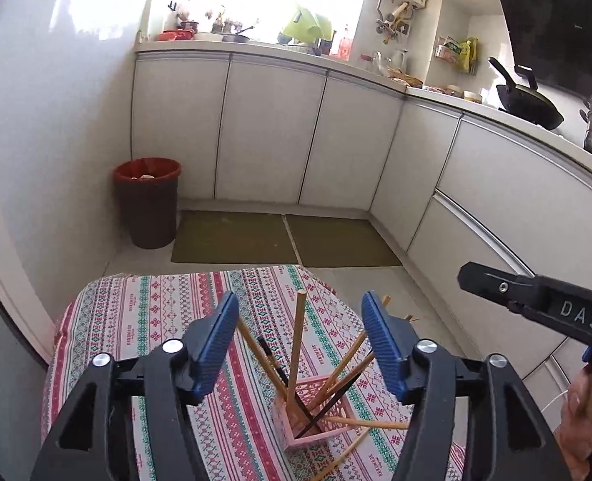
Input: Along the viewing direction, how far away is point [254, 180]? Roughly is fine. Spell it out.
Output: One thousand one hundred thirty-eight millimetres
Input: Estimate depth: point [238, 434]. Roughly is fine. Spell it out.
Output: Two hundred sixty-eight millimetres
Input: Depth check: is point [255, 213] in front of point [294, 251] from the camera's point of view?
Output: No
Input: What's the straight distance from point [93, 283] over to point [203, 352]? Roughly is fine. Spell it out.
Output: Five hundred seven millimetres
Input: Less than 500 millimetres between the lens and point [483, 53]?
Output: No
Input: Need the closer of point [203, 352] and point [93, 283] to the camera.
Output: Point [203, 352]
